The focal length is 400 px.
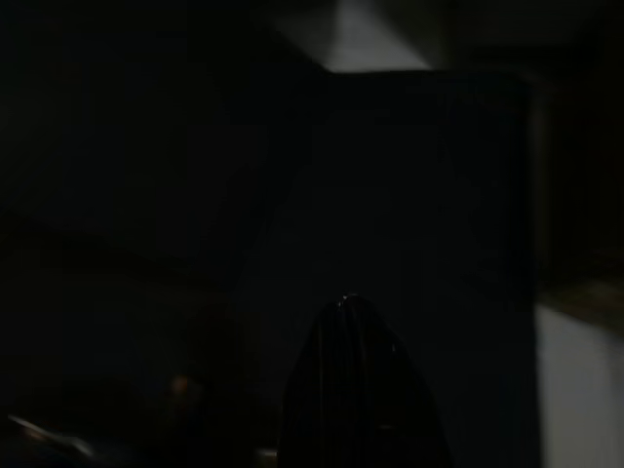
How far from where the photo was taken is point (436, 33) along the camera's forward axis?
0.835m

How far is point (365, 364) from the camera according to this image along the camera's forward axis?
0.083 metres
